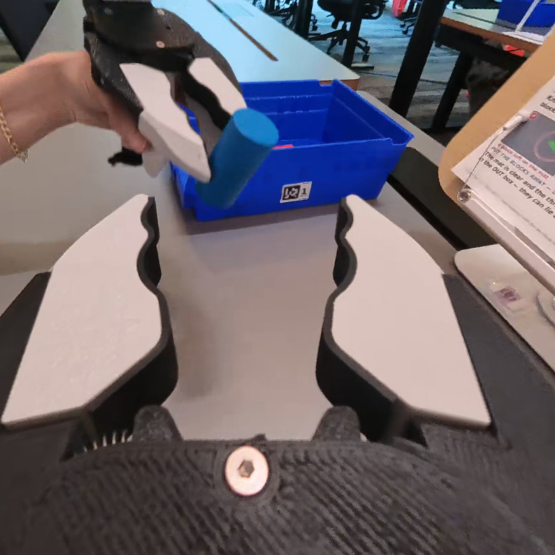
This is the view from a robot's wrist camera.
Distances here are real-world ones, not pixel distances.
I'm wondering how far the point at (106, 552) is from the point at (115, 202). Approximately 466 millimetres.
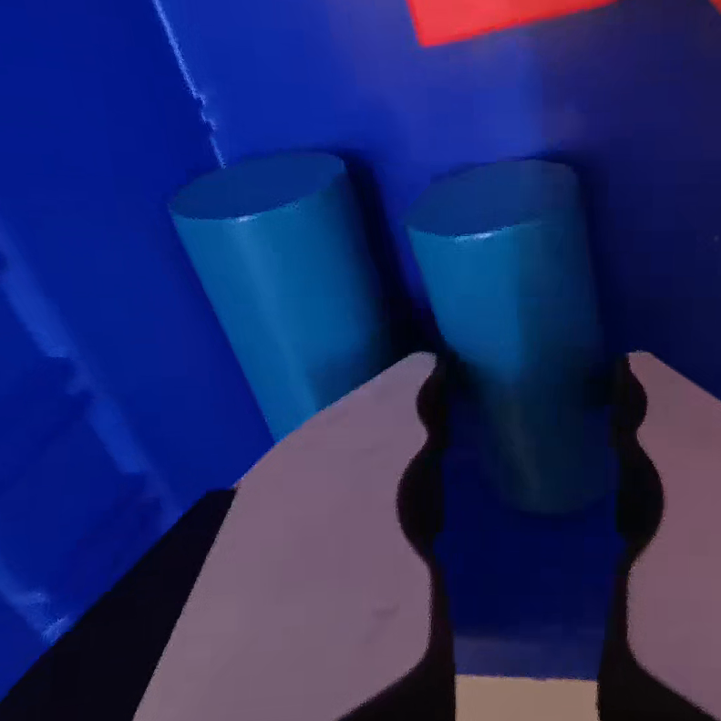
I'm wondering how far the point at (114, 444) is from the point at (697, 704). Approximately 98 millimetres.
